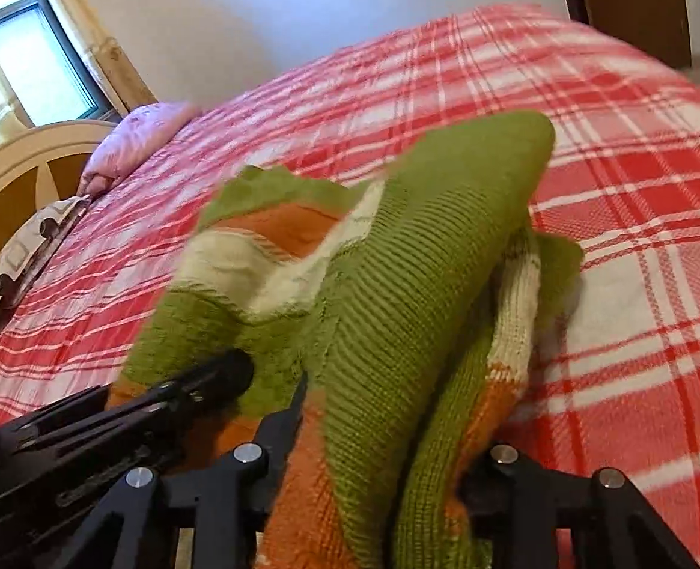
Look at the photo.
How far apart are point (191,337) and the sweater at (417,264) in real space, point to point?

0.116m.

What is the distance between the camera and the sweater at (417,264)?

0.084m.

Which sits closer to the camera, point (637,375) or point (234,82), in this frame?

Point (637,375).

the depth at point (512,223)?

0.091m.

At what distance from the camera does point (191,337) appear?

0.155m.

